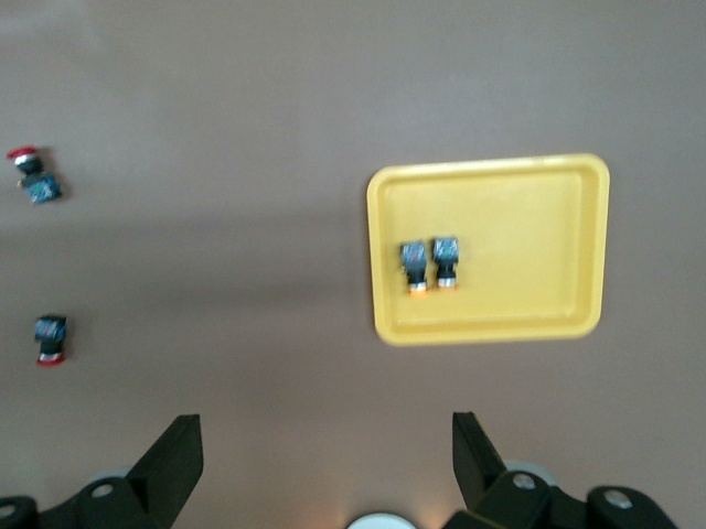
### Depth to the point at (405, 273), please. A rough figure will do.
Approximately 26 inches.

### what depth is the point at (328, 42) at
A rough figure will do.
Approximately 23 inches.

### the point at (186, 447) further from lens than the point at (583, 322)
Nope.

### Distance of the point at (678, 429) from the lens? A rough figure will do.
Approximately 27 inches.

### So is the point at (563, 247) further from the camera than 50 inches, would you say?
Nope.

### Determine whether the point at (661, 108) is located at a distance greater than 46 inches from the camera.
Nope.

